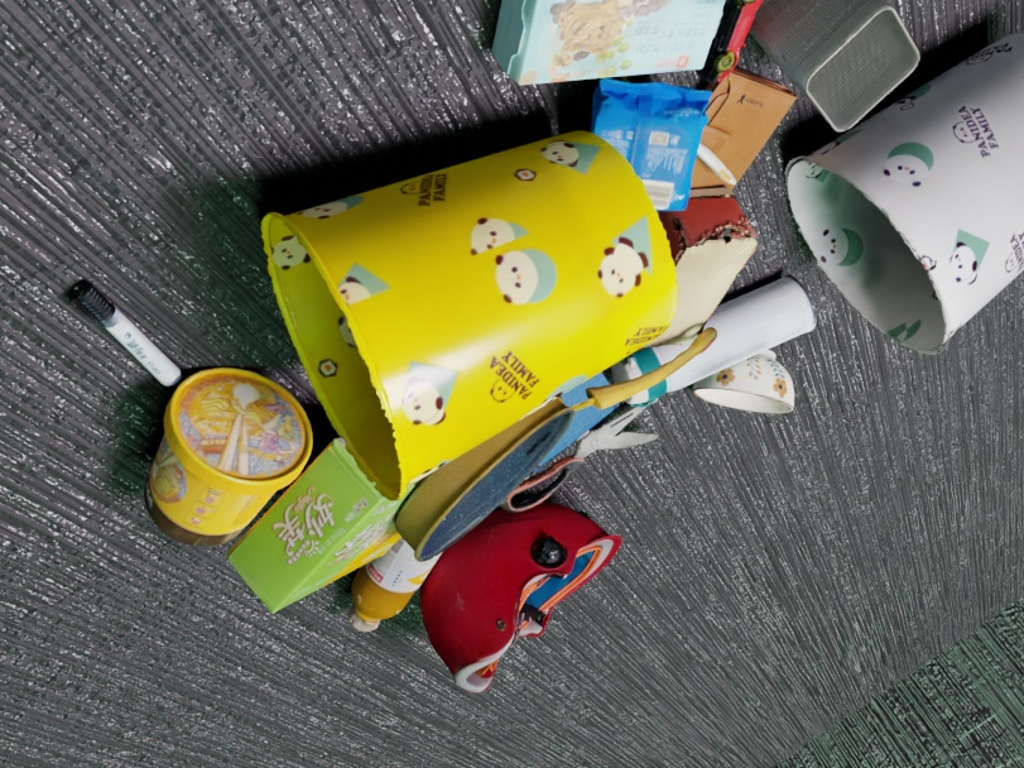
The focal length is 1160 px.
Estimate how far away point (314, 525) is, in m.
1.027
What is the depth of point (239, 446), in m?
0.908
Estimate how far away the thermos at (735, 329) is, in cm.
123.8
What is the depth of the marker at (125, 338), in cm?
88.6
